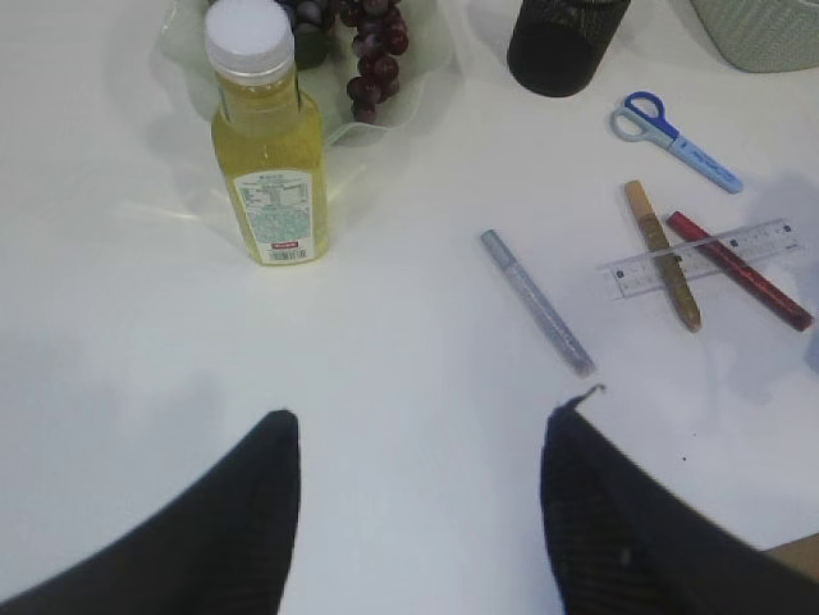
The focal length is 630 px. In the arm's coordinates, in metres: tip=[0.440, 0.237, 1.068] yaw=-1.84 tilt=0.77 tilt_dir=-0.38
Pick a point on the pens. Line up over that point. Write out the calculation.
Pens: pixel (538, 301)
Where the gripper would land: (365, 521)
Offset right in the image ≈ 0.120 m
Offset up in the image ≈ 0.150 m
Image right, in the arm's axes = (cos(yaw), sin(yaw)) = (cos(-1.84), sin(-1.84)) = (-0.266, -0.964)
Image up, in the arm's axes = (-sin(yaw), cos(yaw)) = (0.964, -0.266)
Move = offset right · image right + offset up · image up = 0.120 · (-0.266, -0.964) + 0.150 · (0.964, -0.266) = (0.113, -0.156) m
New position = tip + move = (0.440, 0.237) + (0.113, -0.156) = (0.553, 0.081) m
Distance to move = √(0.113² + (-0.156)²) = 0.193 m
Lined up before moving (within 0.02 m)? 0.193 ≥ 0.02, so no
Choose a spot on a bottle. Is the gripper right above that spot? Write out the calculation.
Bottle: pixel (266, 142)
Where the gripper would land: (365, 521)
Offset right in the image ≈ -0.063 m
Offset up in the image ≈ 0.179 m
Image right, in the arm's axes = (cos(yaw), sin(yaw)) = (cos(-1.84), sin(-1.84)) = (-0.266, -0.964)
Image up, in the arm's axes = (-sin(yaw), cos(yaw)) = (0.964, -0.266)
Move = offset right · image right + offset up · image up = -0.063 · (-0.266, -0.964) + 0.179 · (0.964, -0.266) = (0.189, 0.013) m
New position = tip + move = (0.440, 0.237) + (0.189, 0.013) = (0.629, 0.250) m
Distance to move = √(0.189² + 0.013²) = 0.189 m
Lined up (within 0.02 m)? 0.189 ≥ 0.02, so no
